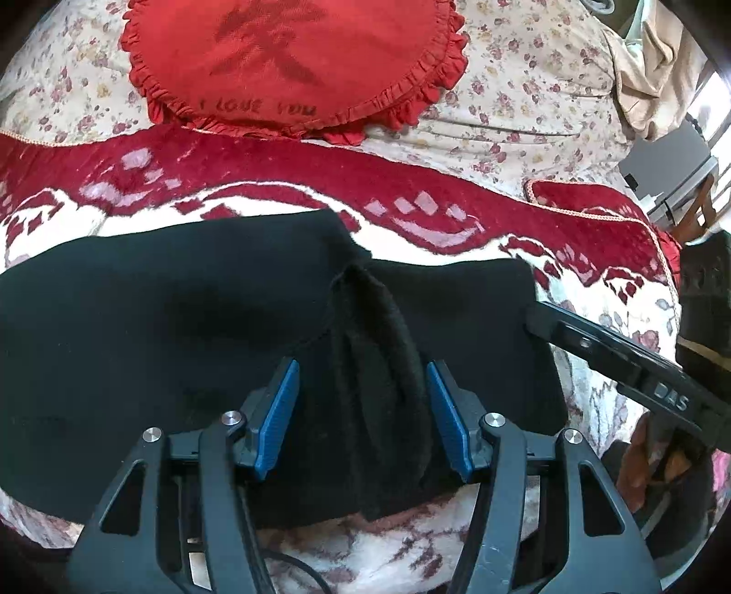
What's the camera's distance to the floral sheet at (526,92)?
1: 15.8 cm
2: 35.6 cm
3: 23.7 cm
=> 2
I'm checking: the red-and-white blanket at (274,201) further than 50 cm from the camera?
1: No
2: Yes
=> 1
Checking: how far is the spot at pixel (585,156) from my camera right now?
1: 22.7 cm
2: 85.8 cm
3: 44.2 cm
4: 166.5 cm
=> 3
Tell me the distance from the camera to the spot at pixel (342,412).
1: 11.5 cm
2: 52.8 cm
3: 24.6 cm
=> 1
